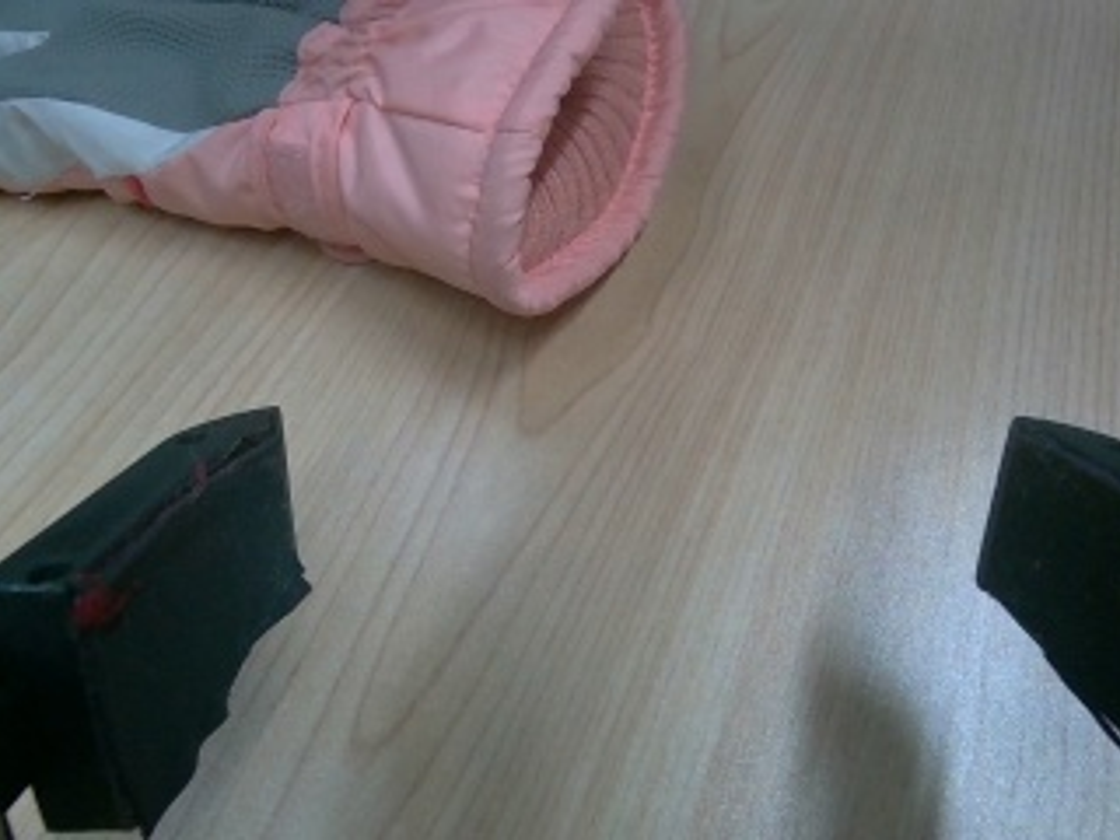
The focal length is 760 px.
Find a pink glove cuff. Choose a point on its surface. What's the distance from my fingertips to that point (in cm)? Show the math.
Where the fingertips would meet: at (631, 471), depth: about 11.4 cm
Pink glove cuff: at (456, 148), depth: about 12.5 cm
Ahead = object depth - fingertip depth = 12.5 - 11.4 = 1.1 cm
Right of the fingertips: about -2.8 cm
Down from the fingertips: about -5.2 cm
Total distance = sqrt(ahead^2 + right^2 + down^2) = sqrt(1.1^2 + (-2.8)^2 + (-5.2)^2) = 6.0 cm
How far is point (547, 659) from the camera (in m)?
0.12
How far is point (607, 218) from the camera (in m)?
0.16
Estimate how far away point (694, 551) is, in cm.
12.6
